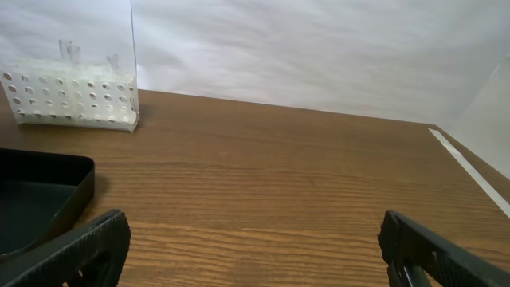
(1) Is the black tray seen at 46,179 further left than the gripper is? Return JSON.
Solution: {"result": true}
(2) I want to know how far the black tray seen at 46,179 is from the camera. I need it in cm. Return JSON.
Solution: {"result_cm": 32}
